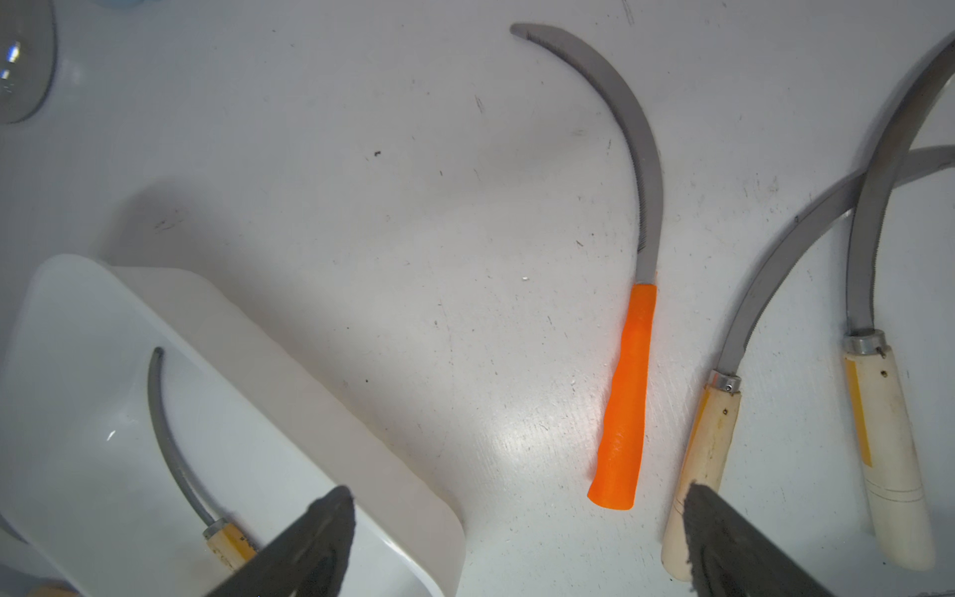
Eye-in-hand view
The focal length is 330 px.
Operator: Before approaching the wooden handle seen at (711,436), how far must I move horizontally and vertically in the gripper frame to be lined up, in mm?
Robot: 128 to the right, 67 down
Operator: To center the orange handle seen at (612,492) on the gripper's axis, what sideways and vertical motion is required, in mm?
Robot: 74 to the right, 111 down
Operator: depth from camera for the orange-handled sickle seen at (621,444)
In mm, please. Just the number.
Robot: 214
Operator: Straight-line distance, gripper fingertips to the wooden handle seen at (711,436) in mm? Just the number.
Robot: 169
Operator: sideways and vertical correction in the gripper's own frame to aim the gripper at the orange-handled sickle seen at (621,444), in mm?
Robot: 79 to the right, 81 down
